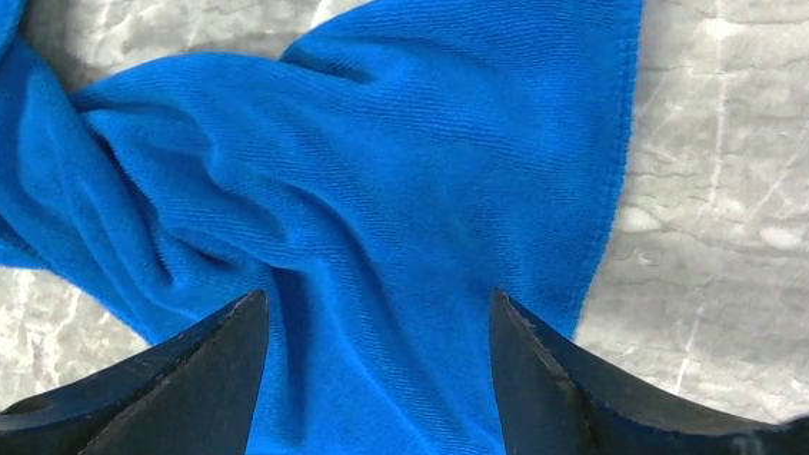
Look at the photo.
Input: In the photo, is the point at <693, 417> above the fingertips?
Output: No.
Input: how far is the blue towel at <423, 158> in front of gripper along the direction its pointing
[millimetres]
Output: The approach depth from the fingertips to the blue towel at <423, 158> is about 41 millimetres.
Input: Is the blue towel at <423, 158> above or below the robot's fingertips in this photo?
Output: In the photo, the blue towel at <423, 158> is above the robot's fingertips.
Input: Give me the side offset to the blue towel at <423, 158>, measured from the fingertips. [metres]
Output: The lateral offset of the blue towel at <423, 158> from the gripper fingertips is 0.013 metres right.
